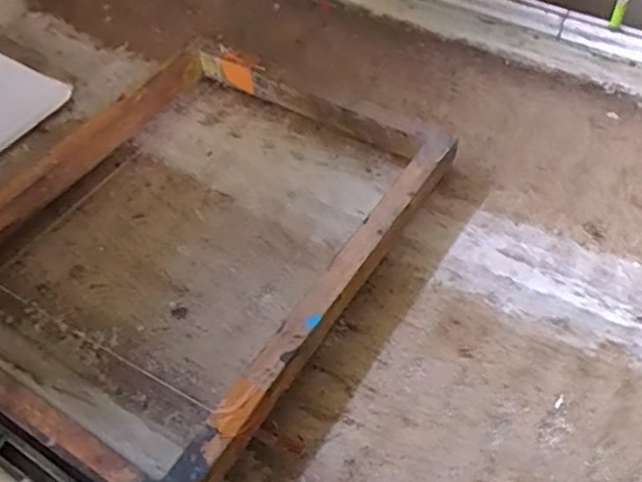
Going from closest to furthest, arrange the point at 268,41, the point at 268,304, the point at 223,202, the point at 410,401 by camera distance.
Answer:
the point at 410,401 < the point at 268,304 < the point at 223,202 < the point at 268,41

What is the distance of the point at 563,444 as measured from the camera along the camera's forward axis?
50.5 centimetres

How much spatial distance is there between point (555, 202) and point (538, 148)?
3.72 inches

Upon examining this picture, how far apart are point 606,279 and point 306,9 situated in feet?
2.034

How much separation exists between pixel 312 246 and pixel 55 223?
299mm

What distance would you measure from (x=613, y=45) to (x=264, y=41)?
51.0 centimetres

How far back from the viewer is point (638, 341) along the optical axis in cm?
55.8

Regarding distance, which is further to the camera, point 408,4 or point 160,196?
point 408,4

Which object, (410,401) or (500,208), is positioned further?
(500,208)

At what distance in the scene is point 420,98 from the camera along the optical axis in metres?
0.808

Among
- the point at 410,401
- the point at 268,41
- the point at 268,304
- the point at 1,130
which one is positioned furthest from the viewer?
the point at 268,41

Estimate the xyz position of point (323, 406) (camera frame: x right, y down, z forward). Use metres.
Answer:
(0.004, 0.154, 0.548)

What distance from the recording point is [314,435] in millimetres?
537

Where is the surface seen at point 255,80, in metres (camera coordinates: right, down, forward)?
(-0.084, -0.212, 0.796)

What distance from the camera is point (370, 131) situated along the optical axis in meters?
0.722

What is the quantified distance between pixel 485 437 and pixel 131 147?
0.553 metres

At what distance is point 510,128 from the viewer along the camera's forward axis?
76.1cm

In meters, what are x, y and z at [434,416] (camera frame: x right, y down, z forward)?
(0.105, 0.161, 0.533)

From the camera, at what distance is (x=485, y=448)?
51.1 cm

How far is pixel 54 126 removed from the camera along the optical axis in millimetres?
849

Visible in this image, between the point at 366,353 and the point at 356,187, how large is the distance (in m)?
0.217

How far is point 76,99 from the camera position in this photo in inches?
34.03

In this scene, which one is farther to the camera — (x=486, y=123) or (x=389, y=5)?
(x=389, y=5)
